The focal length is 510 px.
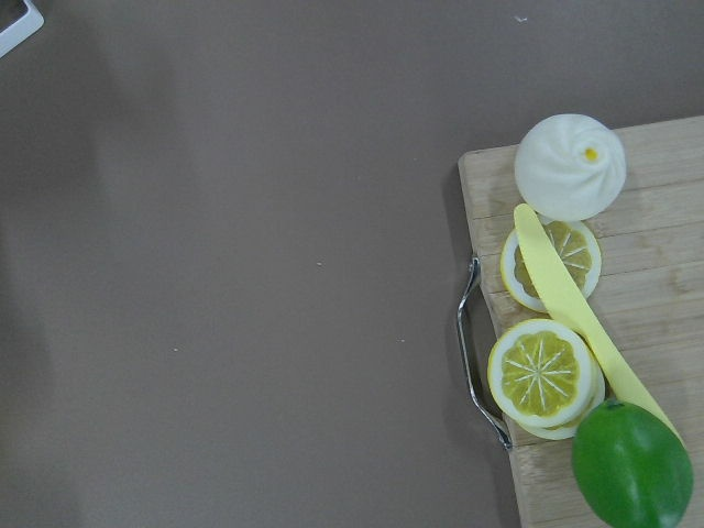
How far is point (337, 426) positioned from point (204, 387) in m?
0.085

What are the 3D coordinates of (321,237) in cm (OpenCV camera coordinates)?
(-1.9, -1.9, 31.7)

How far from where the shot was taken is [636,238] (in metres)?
0.303

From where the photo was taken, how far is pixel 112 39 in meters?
0.320

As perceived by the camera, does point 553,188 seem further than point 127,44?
No

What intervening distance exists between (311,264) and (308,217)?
29 millimetres

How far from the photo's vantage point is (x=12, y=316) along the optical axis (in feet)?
1.027

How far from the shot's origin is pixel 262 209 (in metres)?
0.317

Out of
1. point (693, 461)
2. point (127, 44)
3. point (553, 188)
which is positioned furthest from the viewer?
point (127, 44)

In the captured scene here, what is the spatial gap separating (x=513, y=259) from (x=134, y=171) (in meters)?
0.236

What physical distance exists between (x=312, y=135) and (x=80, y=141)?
14.4cm

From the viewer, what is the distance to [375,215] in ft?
1.043

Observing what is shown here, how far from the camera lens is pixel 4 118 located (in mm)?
318

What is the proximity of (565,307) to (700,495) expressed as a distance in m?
0.139

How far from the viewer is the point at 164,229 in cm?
31.6

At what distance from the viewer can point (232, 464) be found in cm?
31.1

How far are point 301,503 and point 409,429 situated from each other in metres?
0.079

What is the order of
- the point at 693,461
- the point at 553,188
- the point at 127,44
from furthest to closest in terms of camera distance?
the point at 127,44 > the point at 693,461 > the point at 553,188

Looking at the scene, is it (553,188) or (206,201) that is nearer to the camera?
(553,188)

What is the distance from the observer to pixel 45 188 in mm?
316

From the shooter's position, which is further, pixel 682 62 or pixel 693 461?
pixel 682 62

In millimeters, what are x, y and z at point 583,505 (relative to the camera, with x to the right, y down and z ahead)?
(134, 138, 295)

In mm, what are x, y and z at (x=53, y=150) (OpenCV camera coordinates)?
(-186, -73, 317)
